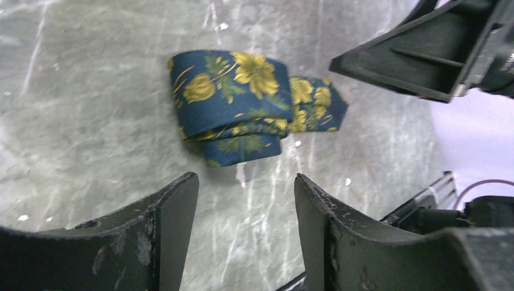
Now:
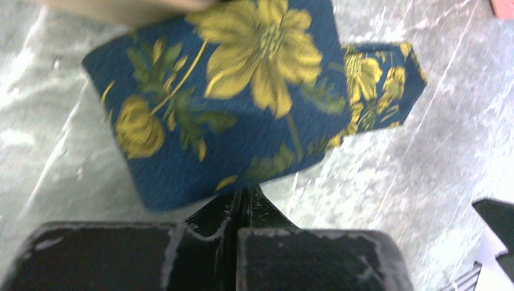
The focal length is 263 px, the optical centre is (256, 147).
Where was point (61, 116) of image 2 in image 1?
[34, 28]
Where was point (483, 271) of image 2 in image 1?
[454, 176]
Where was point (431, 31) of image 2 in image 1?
out of view
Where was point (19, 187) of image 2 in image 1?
[17, 73]
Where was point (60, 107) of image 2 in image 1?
[31, 21]
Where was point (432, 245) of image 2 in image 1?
[386, 148]
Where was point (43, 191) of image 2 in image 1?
[34, 77]
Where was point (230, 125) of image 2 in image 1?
moved
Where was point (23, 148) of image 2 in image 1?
[13, 47]
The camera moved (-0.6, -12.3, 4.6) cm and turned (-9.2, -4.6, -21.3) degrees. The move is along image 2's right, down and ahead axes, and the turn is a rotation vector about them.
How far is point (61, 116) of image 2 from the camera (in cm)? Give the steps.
Same point in image 1: (34, 28)
Lens distortion: small
Corrected for the turn = (34, 28) rotated by (9.2, 4.6, 21.3) degrees = (113, -94)
Parallax in y = -94 - 116 = -210 px
Pixels from centre = -94 - 147 = -241 px
Depth = (focal length * move down - pixels from centre * move ahead) / parallax = (263 * (-12.3) - (-241) * 4.6) / (-210) = (-3234.9 - (-1108.6)) / (-210) = -2126.3 / (-210) = 10.1 cm
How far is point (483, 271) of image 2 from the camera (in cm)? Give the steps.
Same point in image 1: (454, 176)
Lens distortion: small
Corrected for the turn = (454, 176) rotated by (9.2, 4.6, 21.3) degrees = (465, 211)
Parallax in y = 211 - 271 = -60 px
Pixels from centre = 211 - 147 = 64 px
Depth = (focal length * move down - pixels from centre * move ahead) / parallax = (263 * (-12.3) - 64 * 4.6) / (-60) = (-3234.9 - 294.4) / (-60) = -3529.3 / (-60) = 58.8 cm
